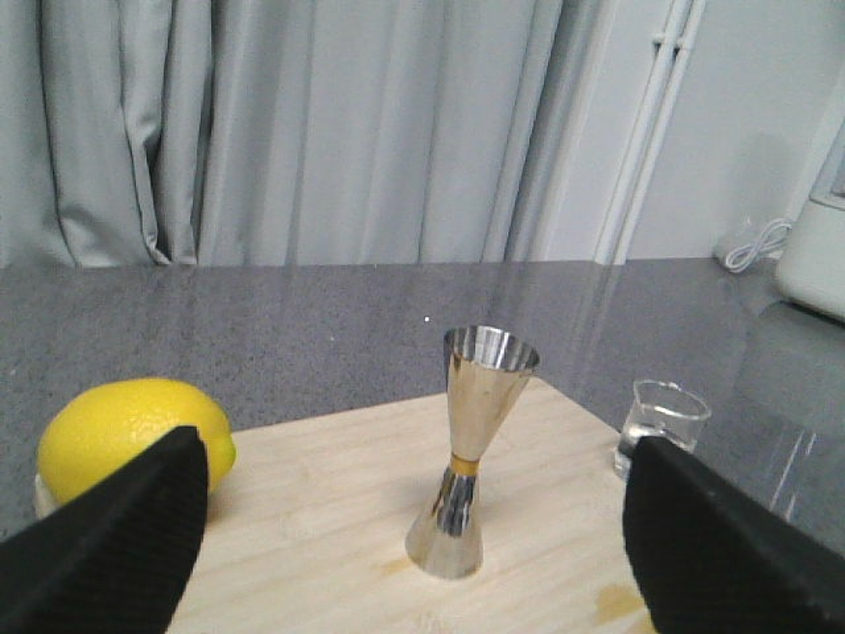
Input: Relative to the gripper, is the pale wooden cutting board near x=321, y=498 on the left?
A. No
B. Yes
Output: B
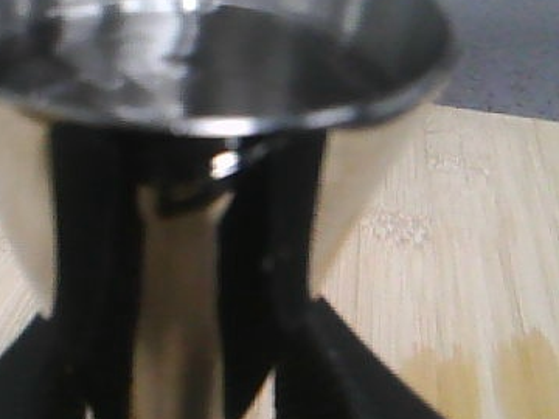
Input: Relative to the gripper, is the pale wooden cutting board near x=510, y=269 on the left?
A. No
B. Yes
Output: A
